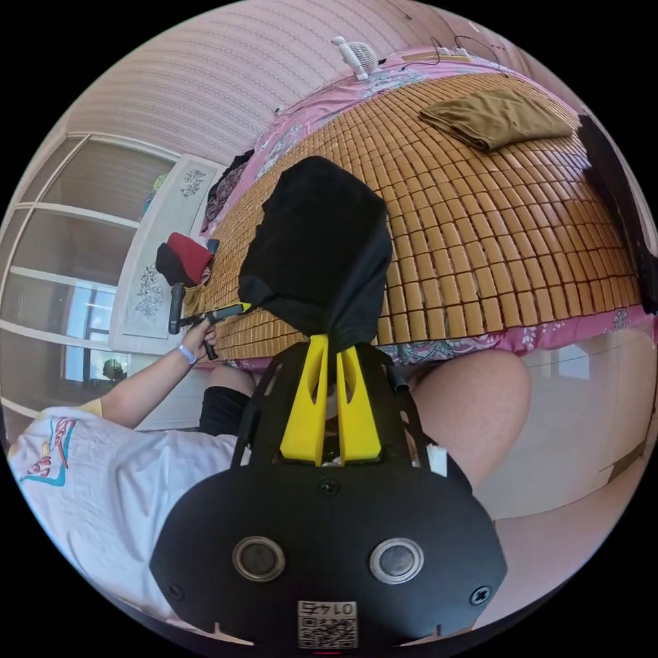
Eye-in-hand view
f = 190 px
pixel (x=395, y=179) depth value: 27.4 centimetres
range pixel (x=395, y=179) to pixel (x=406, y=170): 3.0 centimetres
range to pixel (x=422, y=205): 24.3 centimetres
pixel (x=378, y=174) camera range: 29.9 centimetres
